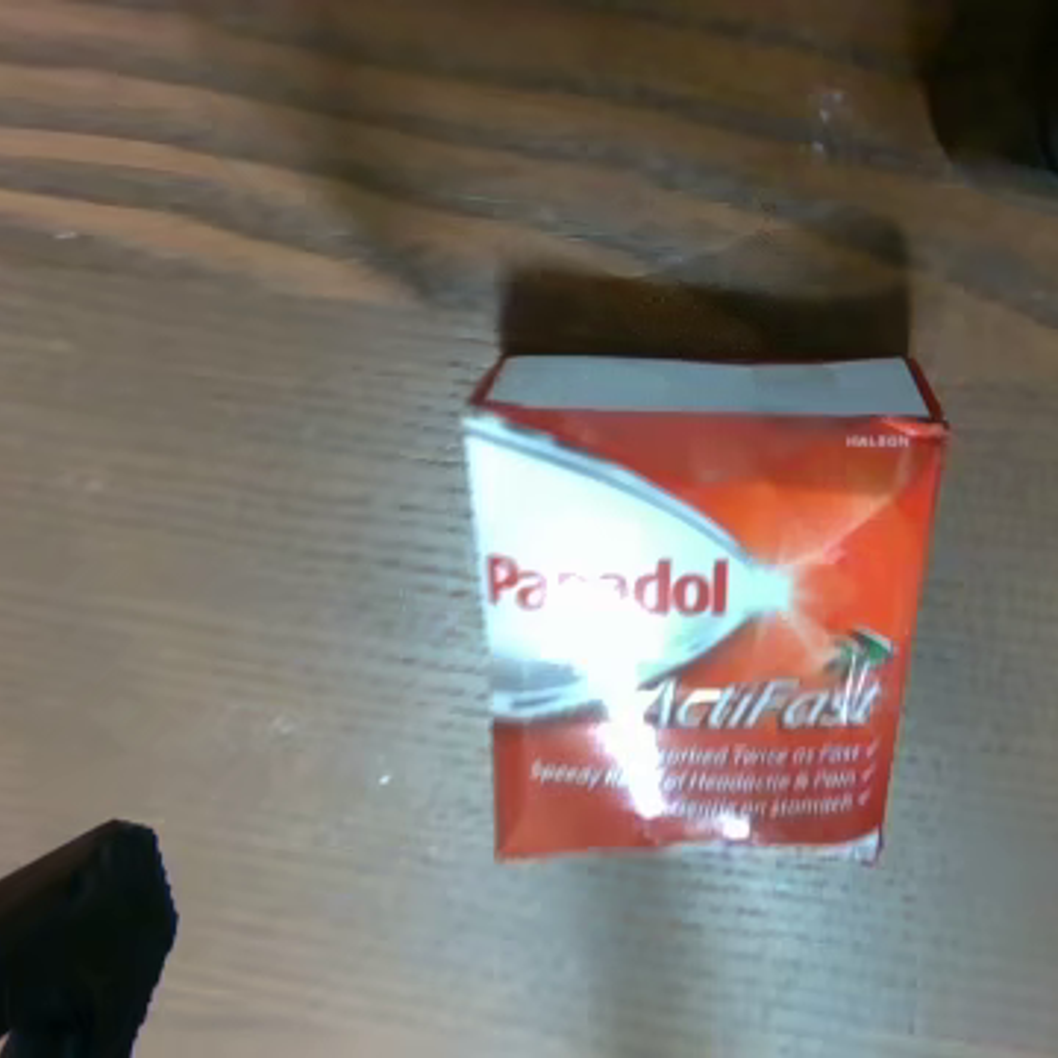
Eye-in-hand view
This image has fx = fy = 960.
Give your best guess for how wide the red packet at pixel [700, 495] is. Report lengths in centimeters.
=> 6.6 centimeters wide.
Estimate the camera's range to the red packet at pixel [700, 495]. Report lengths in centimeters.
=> It's roughly 13.9 centimeters from the lens.
